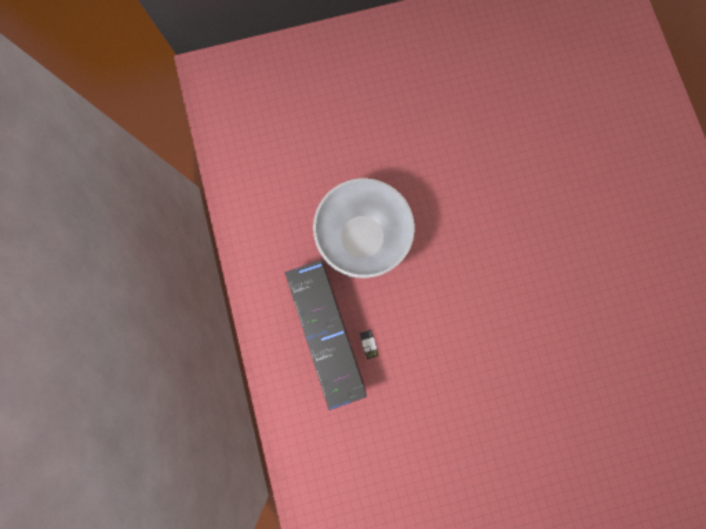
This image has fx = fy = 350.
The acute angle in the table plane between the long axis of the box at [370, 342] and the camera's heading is 19°.
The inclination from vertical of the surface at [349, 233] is 89°.
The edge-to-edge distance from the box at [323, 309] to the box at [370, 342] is 19 millimetres.
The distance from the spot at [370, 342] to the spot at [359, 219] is 232 millimetres.
